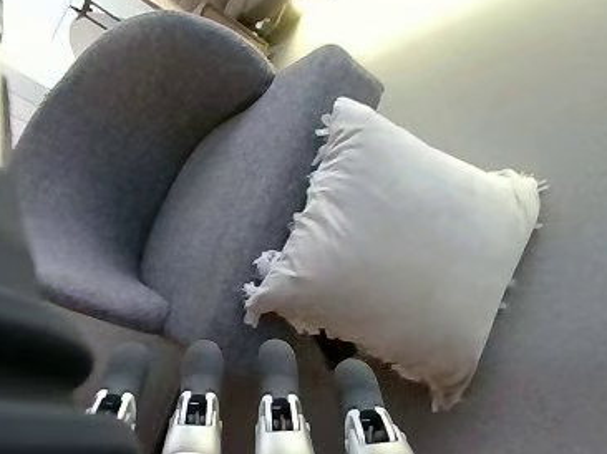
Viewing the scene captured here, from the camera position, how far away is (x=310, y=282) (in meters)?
0.77

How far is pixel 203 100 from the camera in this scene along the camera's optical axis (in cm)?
116.8

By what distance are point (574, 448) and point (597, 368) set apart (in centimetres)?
10.6

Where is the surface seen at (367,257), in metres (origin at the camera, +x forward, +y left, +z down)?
(0.778, -0.089, 0.046)

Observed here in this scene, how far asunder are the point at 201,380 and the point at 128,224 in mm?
1191

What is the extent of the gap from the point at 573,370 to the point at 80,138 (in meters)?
1.11

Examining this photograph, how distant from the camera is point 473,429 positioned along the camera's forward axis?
2.666ft

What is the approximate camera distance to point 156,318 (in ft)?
2.98

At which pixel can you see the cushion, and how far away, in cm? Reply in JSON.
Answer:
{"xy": [408, 257], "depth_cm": 79.3}

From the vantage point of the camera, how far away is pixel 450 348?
812mm

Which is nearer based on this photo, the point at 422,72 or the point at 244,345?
the point at 244,345

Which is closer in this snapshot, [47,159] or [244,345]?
[244,345]

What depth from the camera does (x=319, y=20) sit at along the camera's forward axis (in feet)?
6.75

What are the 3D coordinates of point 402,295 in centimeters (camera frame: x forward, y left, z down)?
(78.8, -13.9, 10.2)

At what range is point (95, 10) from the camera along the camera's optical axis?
83.50 inches

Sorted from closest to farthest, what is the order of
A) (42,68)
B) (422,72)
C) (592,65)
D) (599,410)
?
(599,410)
(592,65)
(422,72)
(42,68)

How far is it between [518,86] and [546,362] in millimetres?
558

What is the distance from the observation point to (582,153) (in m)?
0.92
